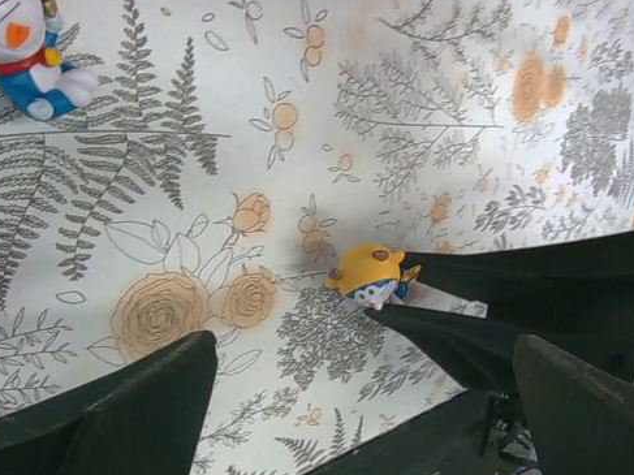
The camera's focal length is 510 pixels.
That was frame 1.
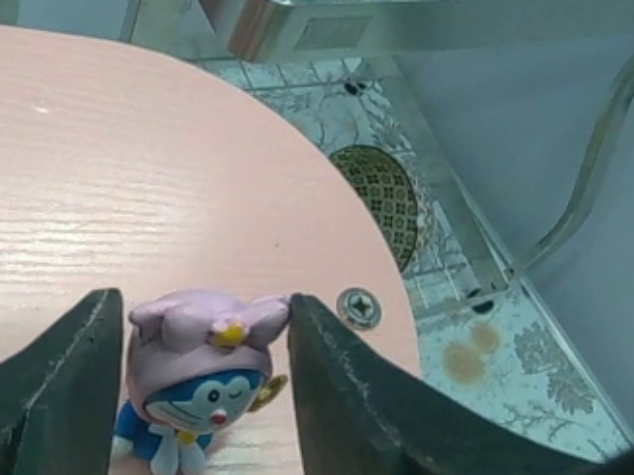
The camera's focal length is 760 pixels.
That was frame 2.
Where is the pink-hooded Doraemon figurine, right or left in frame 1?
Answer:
left
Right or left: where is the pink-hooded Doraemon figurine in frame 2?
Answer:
left
